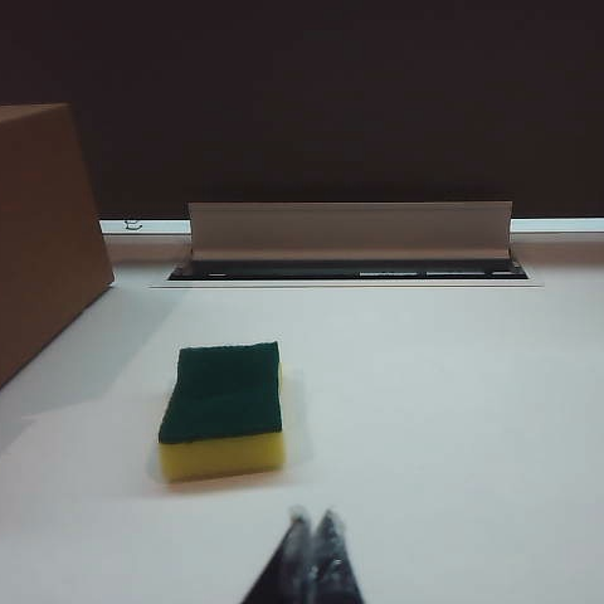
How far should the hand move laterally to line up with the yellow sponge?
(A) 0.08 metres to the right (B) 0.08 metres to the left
(B) 0.08 metres to the left
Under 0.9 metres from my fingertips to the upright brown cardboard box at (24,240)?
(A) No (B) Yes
(B) Yes
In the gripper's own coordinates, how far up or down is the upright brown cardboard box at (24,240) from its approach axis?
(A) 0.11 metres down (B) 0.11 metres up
(A) 0.11 metres down
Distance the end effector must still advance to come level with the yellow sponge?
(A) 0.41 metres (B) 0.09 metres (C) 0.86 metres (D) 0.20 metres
(D) 0.20 metres
